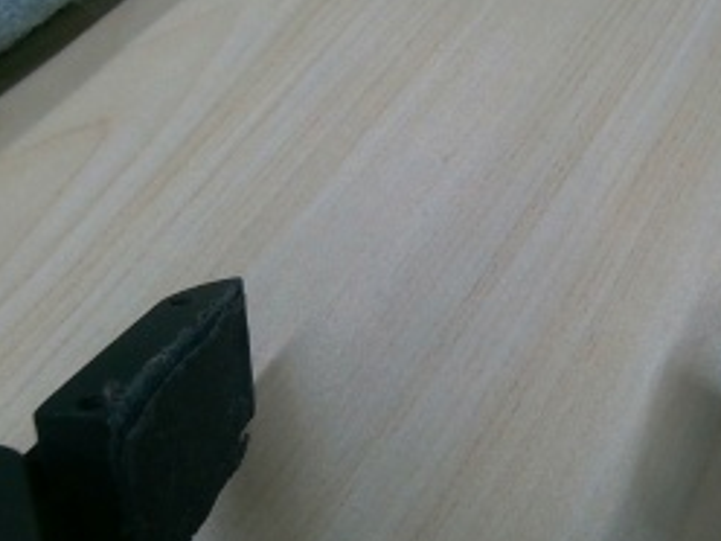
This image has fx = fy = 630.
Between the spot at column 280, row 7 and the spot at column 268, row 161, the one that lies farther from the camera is the spot at column 280, row 7.
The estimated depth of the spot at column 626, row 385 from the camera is 10.0 centimetres.
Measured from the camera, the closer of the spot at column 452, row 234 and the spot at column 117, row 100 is the spot at column 452, row 234.
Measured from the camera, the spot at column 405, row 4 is 14.9 centimetres away.
